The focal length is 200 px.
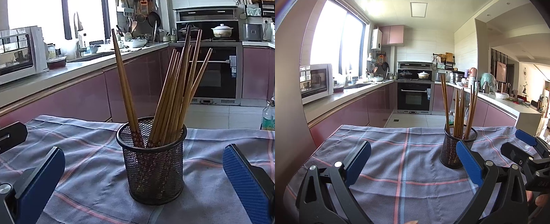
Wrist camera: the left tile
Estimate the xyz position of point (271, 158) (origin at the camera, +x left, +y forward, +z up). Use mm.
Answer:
(-233, 276, -87)

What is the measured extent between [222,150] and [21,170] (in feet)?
1.256

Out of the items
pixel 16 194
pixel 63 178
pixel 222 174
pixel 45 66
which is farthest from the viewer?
pixel 45 66

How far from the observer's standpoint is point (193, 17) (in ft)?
8.023

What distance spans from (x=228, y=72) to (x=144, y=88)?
1.102m

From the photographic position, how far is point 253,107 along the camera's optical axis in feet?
6.866

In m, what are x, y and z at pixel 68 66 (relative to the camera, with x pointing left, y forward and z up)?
(0.416, 1.095, 0.265)

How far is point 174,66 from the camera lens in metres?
0.281

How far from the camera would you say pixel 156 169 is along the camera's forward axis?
22.6 cm

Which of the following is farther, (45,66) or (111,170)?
(45,66)

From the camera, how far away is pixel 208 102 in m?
2.375

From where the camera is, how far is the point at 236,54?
1976 mm

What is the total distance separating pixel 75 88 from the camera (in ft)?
3.107

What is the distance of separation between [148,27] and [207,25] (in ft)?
2.822

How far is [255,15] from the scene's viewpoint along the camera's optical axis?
205.6 centimetres

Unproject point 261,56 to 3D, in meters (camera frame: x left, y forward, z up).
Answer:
(-1.422, 1.840, 0.608)

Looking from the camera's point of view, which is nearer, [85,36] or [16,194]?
[16,194]

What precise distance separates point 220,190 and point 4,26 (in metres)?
1.439

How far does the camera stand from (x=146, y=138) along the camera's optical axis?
29.9 centimetres

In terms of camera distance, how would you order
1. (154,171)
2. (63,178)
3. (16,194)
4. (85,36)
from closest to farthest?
(16,194) → (154,171) → (63,178) → (85,36)

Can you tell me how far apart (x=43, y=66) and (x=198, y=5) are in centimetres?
237.5

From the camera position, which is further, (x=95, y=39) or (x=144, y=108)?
(x=95, y=39)

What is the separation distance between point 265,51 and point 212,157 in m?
2.124
